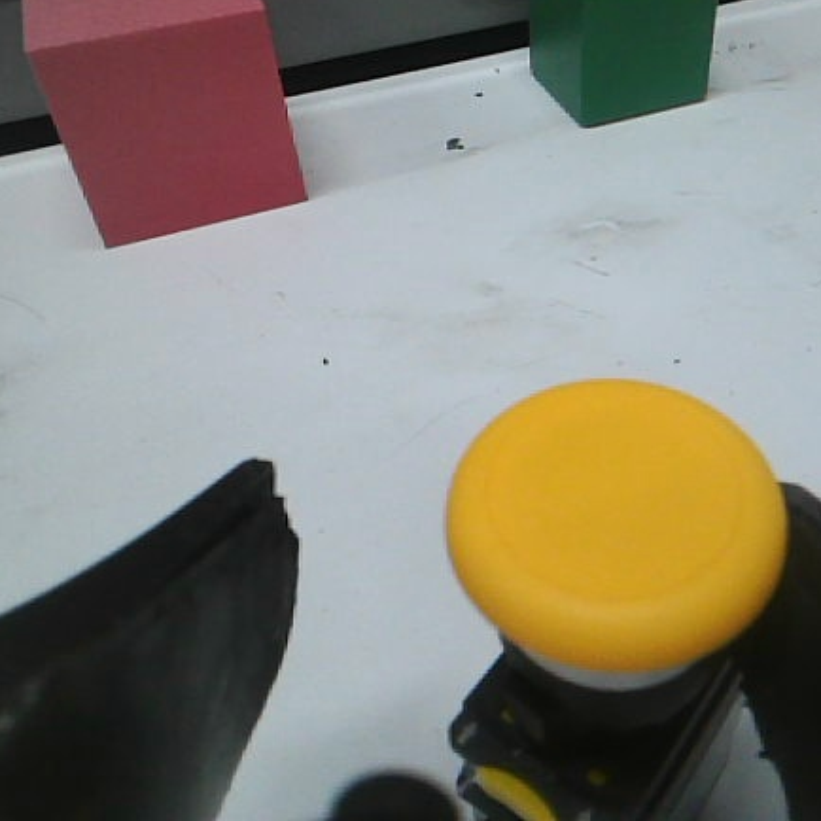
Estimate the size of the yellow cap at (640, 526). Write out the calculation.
Physical size ≈ 3.6 cm
Endpoints: (449, 526), (786, 526)
Size in the image = 786 - 449 = 337 px
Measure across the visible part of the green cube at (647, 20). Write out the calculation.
Physical size ≈ 6.4 cm
Endpoints: (529, 24), (713, 18)
Size in the image = √((713 - 529)² + (24 - 18)²) = 184 px
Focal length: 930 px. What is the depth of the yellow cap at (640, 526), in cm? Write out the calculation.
Depth = focal length × physical size / size in the image = 930 × 3.6 / 337 = 9.9 cm
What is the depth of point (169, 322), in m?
0.244
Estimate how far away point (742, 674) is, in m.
0.114
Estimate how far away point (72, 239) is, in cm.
27.4
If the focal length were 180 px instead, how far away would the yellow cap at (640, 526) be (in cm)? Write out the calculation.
Depth = focal length × physical size / size in the image = 180 × 3.6 / 337 = 1.9 cm
